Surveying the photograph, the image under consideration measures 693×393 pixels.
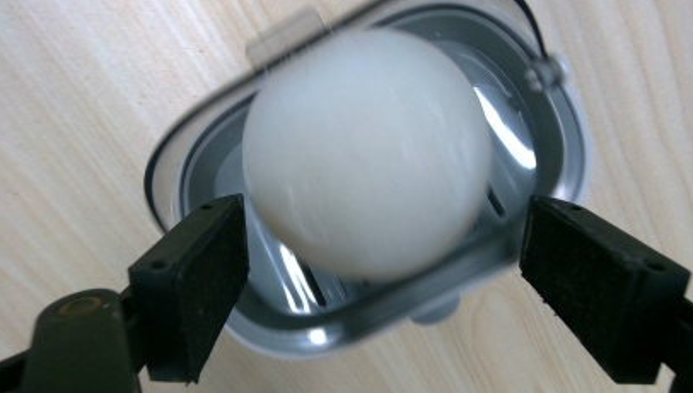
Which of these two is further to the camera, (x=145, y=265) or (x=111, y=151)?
(x=111, y=151)

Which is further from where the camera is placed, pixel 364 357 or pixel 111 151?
pixel 364 357

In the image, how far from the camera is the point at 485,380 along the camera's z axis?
19.7 cm

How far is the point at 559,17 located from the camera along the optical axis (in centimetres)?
14.5

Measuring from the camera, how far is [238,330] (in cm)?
11.9

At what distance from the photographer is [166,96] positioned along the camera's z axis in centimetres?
14.8

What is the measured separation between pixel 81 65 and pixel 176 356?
13.2cm

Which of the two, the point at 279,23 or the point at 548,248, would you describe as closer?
the point at 548,248

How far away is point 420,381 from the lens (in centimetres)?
19.5

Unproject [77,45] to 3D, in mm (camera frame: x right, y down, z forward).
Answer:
(-103, -58, 142)

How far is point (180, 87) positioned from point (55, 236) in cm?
8.9

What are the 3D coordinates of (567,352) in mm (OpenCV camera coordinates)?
(117, 83, 194)

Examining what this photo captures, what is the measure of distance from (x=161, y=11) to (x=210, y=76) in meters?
0.028

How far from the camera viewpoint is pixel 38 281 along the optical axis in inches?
6.71

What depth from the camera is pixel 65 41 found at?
0.141 meters

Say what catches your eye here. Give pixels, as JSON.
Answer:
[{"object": "container", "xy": [552, 146]}, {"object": "white egg", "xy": [367, 149]}]

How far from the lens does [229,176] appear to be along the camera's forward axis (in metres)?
0.153

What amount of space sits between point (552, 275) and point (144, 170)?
0.154 meters
